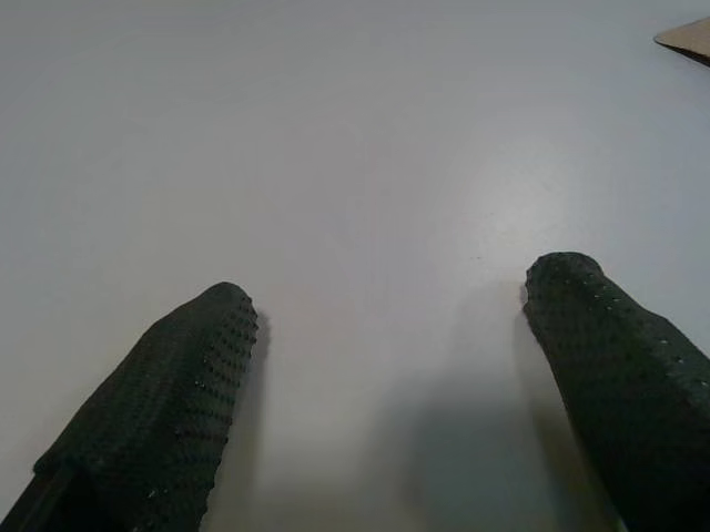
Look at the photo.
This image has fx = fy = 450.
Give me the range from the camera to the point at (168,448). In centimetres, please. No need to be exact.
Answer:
6cm
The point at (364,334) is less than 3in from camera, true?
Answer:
no
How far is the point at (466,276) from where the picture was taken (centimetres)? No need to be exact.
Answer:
11cm
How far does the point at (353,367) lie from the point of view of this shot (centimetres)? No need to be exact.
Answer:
10cm
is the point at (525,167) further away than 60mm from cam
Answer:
yes
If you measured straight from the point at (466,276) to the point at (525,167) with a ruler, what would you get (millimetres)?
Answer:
44mm
